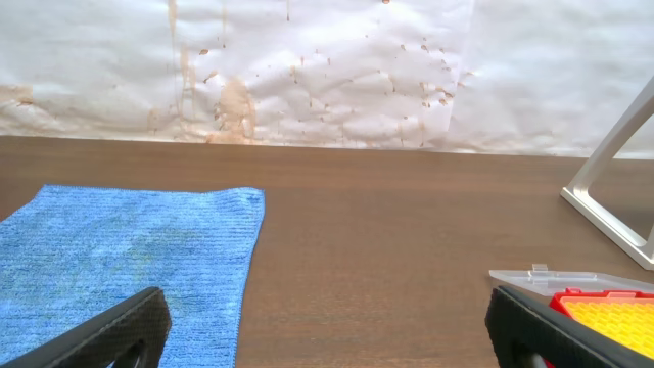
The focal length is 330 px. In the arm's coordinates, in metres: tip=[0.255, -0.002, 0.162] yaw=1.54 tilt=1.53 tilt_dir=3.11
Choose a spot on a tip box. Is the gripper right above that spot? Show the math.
Tip box: pixel (608, 313)
Going straight down, the gripper lands: below the image
Gap right in the image ≈ 0.217 m
Gap up in the image ≈ 0.115 m
Image right, in the arm's axes = (cos(yaw), sin(yaw)) = (cos(1.54), sin(1.54)) = (0.031, 1.000)
Image up, in the arm's axes = (-sin(yaw), cos(yaw)) = (-1.000, 0.031)
Move = gap right × image right + gap up × image up = 0.217 × (0.031, 1.000) + 0.115 × (-1.000, 0.031) = (-0.108, 0.221) m
New position = tip + move = (0.255, -0.002) + (-0.108, 0.221) = (0.147, 0.219) m
Distance to move = √((-0.108)² + 0.221²) = 0.246 m
Lined up (within 0.02 m)? 0.246 ≥ 0.02, so no
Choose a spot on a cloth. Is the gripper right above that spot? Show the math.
Cloth: pixel (124, 255)
Going straight down, the gripper lands: below the image
Gap right in the image ≈ -0.205 m
Gap up in the image ≈ 0.184 m
Image right, in the arm's axes = (cos(yaw), sin(yaw)) = (cos(1.54), sin(1.54)) = (0.031, 1.000)
Image up, in the arm's axes = (-sin(yaw), cos(yaw)) = (-1.000, 0.031)
Move = gap right × image right + gap up × image up = -0.205 × (0.031, 1.000) + 0.184 × (-1.000, 0.031) = (-0.190, -0.199) m
New position = tip + move = (0.255, -0.002) + (-0.190, -0.199) = (0.065, -0.201) m
Distance to move = √((-0.190)² + (-0.199)²) = 0.275 m
Lined up (within 0.02 m)? 0.275 ≥ 0.02, so no
